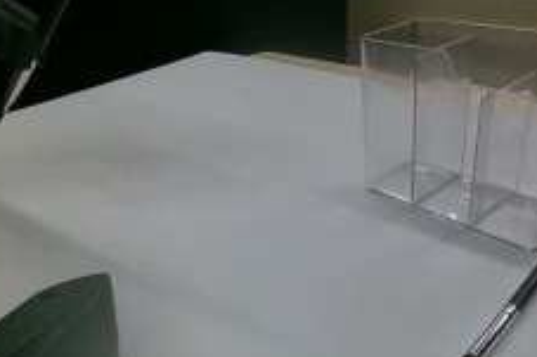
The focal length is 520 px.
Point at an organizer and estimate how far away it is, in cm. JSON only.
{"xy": [486, 95], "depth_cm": 25.6}
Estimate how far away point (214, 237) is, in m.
0.320
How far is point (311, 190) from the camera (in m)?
0.360
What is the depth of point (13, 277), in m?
0.299
